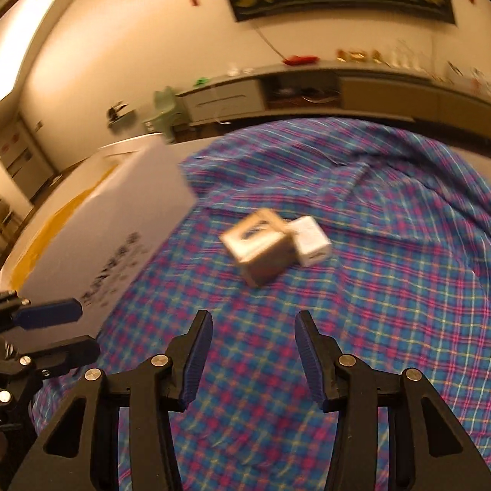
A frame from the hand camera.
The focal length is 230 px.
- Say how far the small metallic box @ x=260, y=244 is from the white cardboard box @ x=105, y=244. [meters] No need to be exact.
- About 0.17 metres
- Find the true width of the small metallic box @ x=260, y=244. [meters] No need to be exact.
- About 0.05 metres
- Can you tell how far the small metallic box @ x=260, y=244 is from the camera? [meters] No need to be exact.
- About 0.19 metres
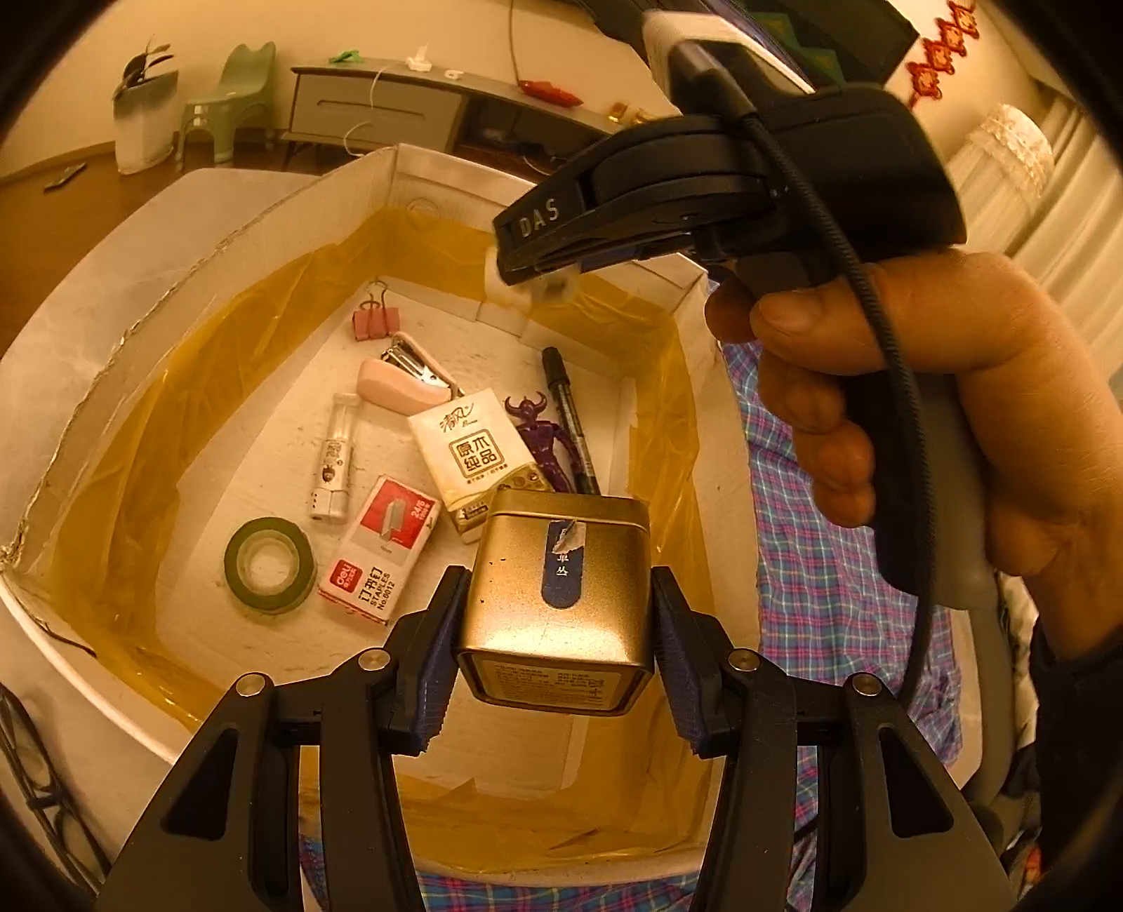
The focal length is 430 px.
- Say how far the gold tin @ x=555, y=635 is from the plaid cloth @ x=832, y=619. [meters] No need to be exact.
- About 0.32 metres
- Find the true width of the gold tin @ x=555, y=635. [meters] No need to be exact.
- About 0.04 metres
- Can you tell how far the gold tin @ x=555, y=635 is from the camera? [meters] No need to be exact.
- About 0.09 metres
